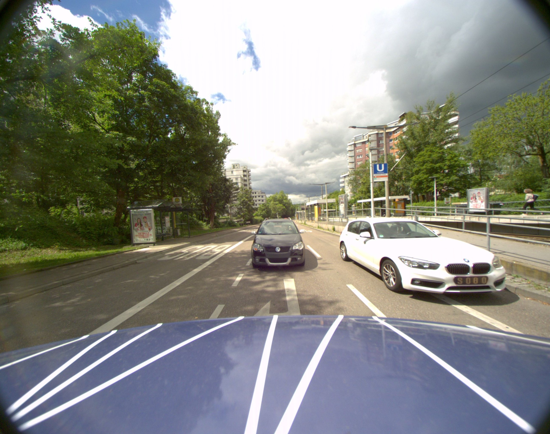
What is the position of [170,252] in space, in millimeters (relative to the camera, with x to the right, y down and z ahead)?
(-5393, 1704, 9827)

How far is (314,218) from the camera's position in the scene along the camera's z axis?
2728cm

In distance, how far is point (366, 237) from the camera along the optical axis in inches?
221

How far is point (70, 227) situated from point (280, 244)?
53.1 feet

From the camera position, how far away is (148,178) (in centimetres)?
1847

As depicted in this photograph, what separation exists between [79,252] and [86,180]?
5908mm

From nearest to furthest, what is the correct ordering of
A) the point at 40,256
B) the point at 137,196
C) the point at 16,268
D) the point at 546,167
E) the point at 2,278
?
1. the point at 2,278
2. the point at 16,268
3. the point at 40,256
4. the point at 137,196
5. the point at 546,167

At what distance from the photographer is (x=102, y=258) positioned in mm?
8319

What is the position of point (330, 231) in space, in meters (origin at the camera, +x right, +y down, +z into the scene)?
(4.97, 1.18, 17.71)

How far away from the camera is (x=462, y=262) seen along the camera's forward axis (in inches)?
128

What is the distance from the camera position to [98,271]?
6350mm

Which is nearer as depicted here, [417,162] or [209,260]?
[209,260]

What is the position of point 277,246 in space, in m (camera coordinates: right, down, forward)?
(0.04, 0.78, 5.56)

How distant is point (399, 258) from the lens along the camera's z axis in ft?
11.8

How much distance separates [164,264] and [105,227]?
34.5 feet

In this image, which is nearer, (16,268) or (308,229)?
(16,268)

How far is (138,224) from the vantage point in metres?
11.4

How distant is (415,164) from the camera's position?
44.9 m

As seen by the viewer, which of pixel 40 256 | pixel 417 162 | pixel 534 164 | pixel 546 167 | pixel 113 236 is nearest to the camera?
pixel 40 256

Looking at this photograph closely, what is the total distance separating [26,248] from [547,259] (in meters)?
19.6

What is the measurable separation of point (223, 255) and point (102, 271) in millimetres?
4193

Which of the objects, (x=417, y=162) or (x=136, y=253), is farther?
(x=417, y=162)

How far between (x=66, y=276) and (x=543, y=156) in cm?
4144
